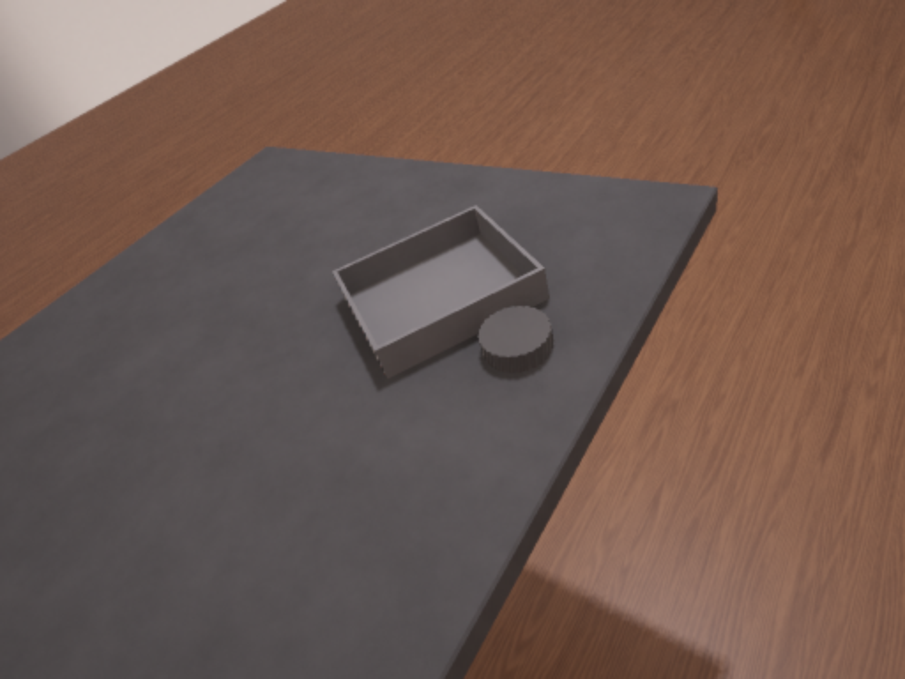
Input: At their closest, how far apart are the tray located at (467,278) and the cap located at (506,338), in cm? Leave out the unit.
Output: 0.5
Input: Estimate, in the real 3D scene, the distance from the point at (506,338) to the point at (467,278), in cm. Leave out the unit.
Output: 11.2
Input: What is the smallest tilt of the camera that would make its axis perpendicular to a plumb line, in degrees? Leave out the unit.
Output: 42
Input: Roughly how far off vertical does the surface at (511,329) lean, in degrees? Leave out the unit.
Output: 90
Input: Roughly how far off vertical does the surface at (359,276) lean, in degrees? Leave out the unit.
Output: 1
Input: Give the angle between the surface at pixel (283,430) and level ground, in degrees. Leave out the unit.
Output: 0
